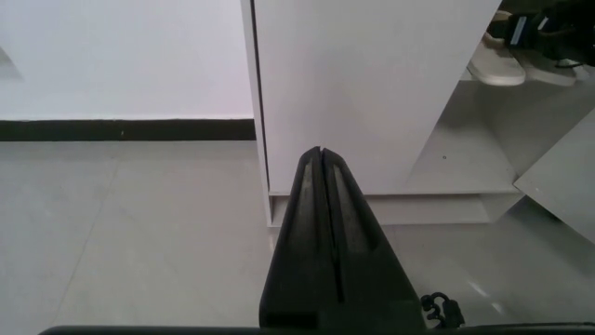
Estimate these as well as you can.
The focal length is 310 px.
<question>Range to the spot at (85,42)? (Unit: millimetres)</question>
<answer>590 mm.</answer>
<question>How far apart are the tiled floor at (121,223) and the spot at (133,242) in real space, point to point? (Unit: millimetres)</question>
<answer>56 mm.</answer>
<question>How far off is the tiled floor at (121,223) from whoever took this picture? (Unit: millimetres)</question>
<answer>649 mm.</answer>
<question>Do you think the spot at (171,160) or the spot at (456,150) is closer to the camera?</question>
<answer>The spot at (456,150).</answer>
